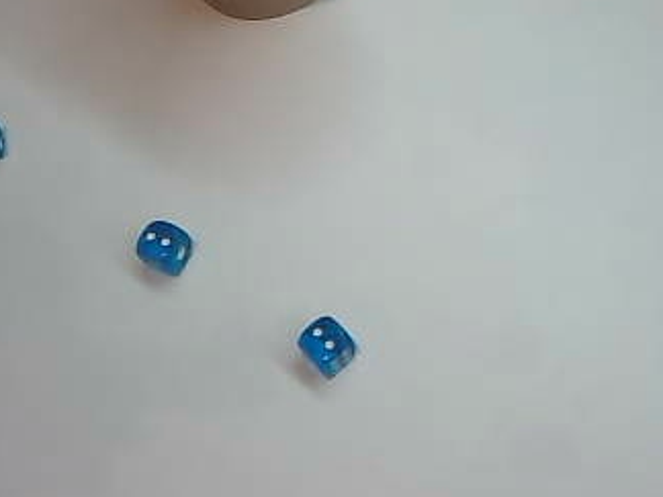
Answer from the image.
Quick check: how far is pixel (x=594, y=176) from pixel (x=187, y=387), in cm? A rough figure will do.
~13 cm
I need the actual distance from pixel (x=9, y=35) to pixel (x=262, y=215), not the on-screen one. In cm, please. A rough figure will do.
~12 cm
What is the Euclidean distance between pixel (x=25, y=336) and pixel (x=557, y=119), in cm? A rough figure will do.
~17 cm
In this image, which is closer: pixel (x=25, y=336) or pixel (x=9, y=35)?
pixel (x=25, y=336)
Depth to pixel (x=262, y=215), please. In cm, please. A rough figure will do.
~28 cm
Depth of pixel (x=594, y=176) from the viewer, in cm? A rough figure will do.
~27 cm
What is the distance between the camera and pixel (x=557, y=119), in cm? A rough figure will do.
~28 cm
